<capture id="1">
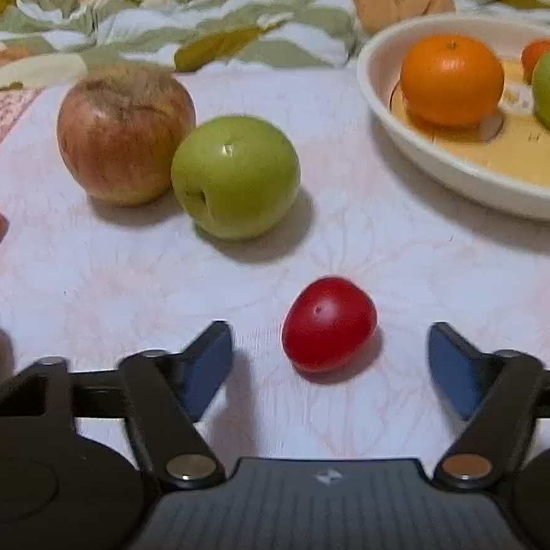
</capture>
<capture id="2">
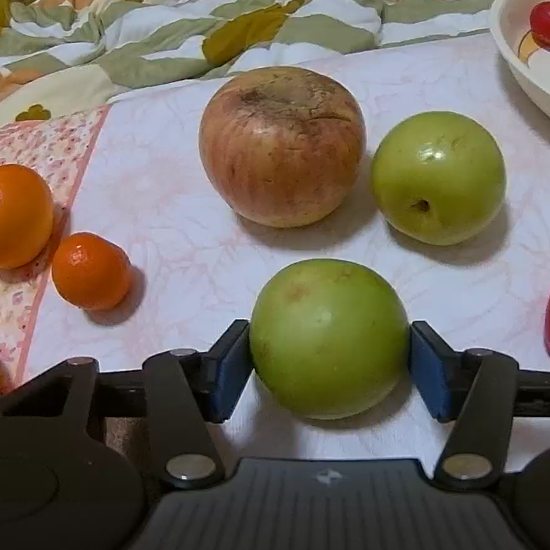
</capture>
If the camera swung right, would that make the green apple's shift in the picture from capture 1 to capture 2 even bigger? no
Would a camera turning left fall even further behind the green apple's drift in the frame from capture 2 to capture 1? no
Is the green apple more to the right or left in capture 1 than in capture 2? left
